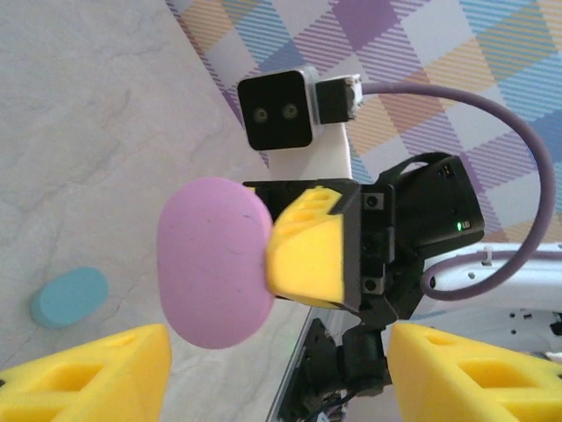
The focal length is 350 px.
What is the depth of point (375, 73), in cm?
64.0
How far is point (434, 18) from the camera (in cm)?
57.8
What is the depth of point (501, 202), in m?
0.66
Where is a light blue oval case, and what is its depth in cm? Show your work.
Location: (71, 296)
Endpoints: (57, 278), (81, 318)
Size in the image = sqrt((81 - 57)**2 + (318 - 278)**2) = 47 px
Physical size ~ 4.0 cm
Distance from the camera = focal length * physical size / size in the image = 350 * 4.0 / 47 = 29.8 cm
